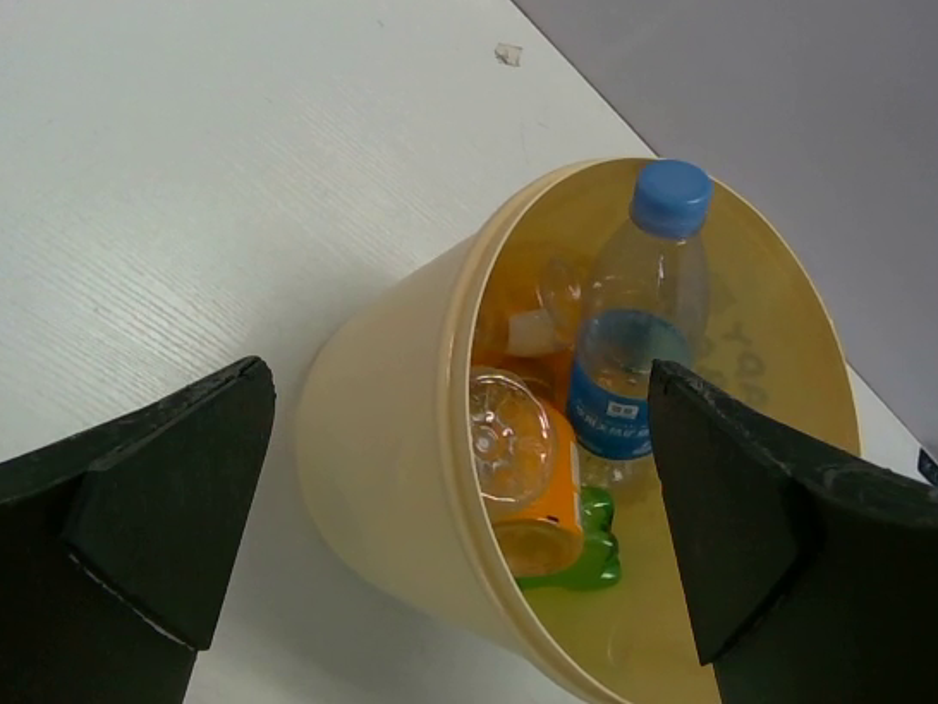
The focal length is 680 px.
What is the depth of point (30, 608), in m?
0.07
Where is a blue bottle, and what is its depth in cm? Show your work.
Pixel: (645, 296)
Endpoints: (583, 319), (700, 338)
Apparent span = √((700 - 583)² + (338 - 319)²) = 119 px
Real span ≈ 6.0 cm
Depth = focal length × real span / apparent span = 680 × 6.0 / 119 = 34.3 cm
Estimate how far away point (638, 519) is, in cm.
42.4
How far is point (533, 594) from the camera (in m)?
0.40
